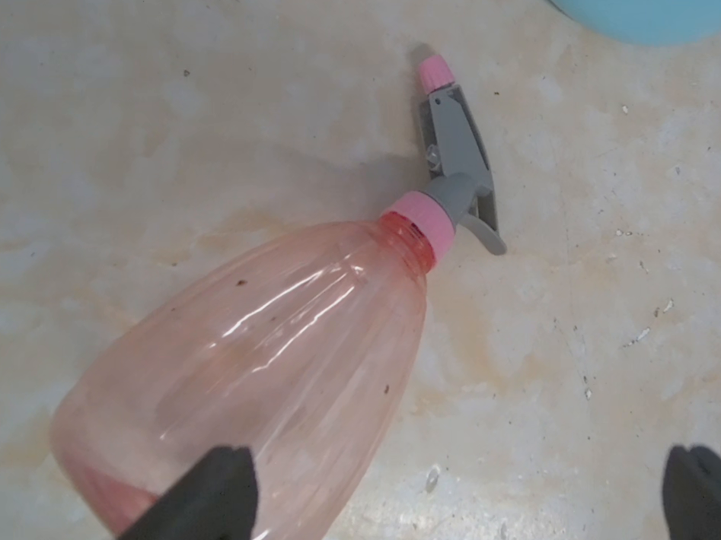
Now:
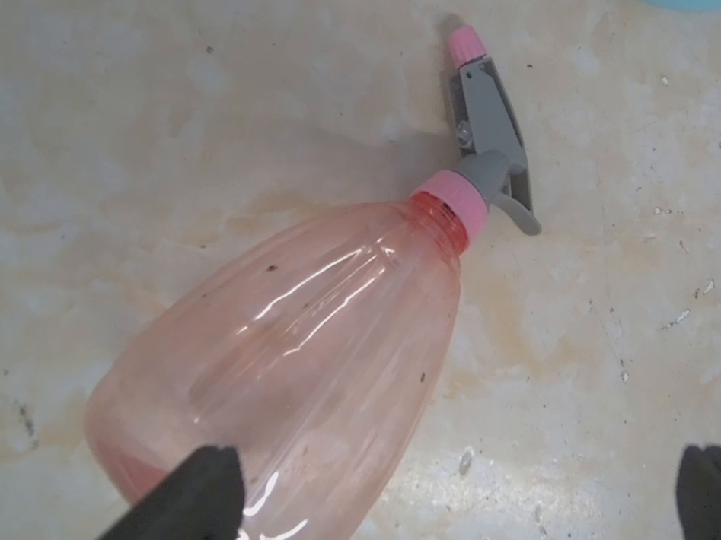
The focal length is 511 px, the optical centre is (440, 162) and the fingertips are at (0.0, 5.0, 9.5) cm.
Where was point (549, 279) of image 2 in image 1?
[515, 298]
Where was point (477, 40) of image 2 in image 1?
[446, 68]
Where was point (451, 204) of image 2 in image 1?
[419, 224]
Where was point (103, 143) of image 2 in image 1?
[77, 162]
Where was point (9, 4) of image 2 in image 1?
out of view
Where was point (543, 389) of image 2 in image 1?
[509, 406]
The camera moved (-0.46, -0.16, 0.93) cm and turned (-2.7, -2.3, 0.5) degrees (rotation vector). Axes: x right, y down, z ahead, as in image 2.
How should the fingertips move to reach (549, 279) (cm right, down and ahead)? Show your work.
Same point in image 1: (515, 298)
Lens distortion: small
Without the rotation = (515, 298) rotated by (2.7, 2.3, -0.5) degrees = (536, 273)
Shift in x = 536 - 549 = -13 px
Pixels from centre = 536 - 440 = 96 px
Depth = (focal length × move right - pixels from centre × move ahead) / shift = (511 × (-0.46) - 96 × 0.93) / (-13) = (-235.06 - 89.28) / (-13) = -324.34 / (-13) = 24.9 cm
Right of the camera ≈ 5.3 cm
Down from the camera ≈ 5.3 cm
From the fingertips = (right, down, depth) - fingertips = (5.3, 5.3, 24.9) - (0.0, 5.0, 9.5) = (5.3, 0.3, 15.4) cm
Between the fingers? no
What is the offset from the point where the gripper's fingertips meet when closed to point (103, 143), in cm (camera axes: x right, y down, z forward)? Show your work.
Same point in image 1: (77, 162)
Lens distortion: small
Without the rotation = (77, 162) rotated by (2.7, 2.3, -0.5) degrees = (107, 141)
Shift in x = 107 - 103 = 4 px, too small to triangulate
Depth by eye ≈ 19.6 cm
Right of the camera = (x - centre x) × depth / focal length = (103 - 440) × 19.6 / 511 = -12.9 cm
Down from the camera = (y - centre y) × depth / focal length = (143 - 162) × 19.6 / 511 = -0.7 cm
From the fingertips = (right, down, depth) - fingertips = (-12.9, -0.7, 19.6) - (0.0, 5.0, 9.5) = (-12.9, -5.7, 10.1) cm
Between the fingers? no
